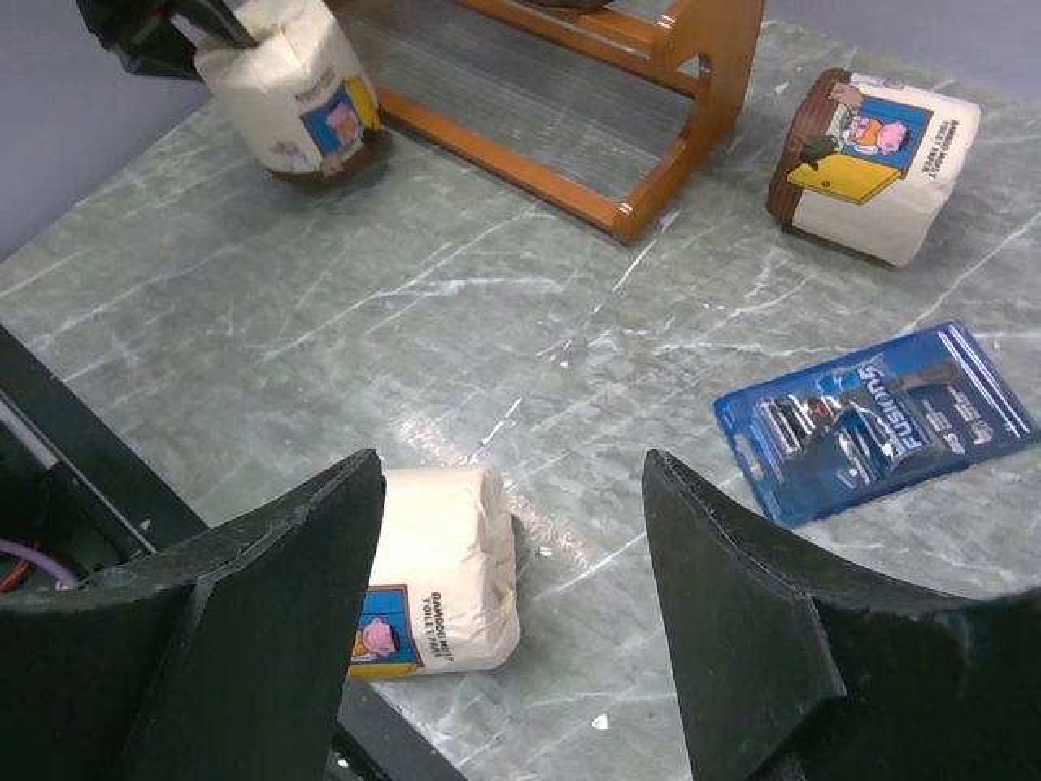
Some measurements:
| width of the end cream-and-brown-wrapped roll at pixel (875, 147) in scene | 11.4 cm |
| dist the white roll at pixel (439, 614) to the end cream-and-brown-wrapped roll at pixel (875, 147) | 40.7 cm |
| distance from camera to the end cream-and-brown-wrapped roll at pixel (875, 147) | 42.8 cm |
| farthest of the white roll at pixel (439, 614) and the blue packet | the blue packet |
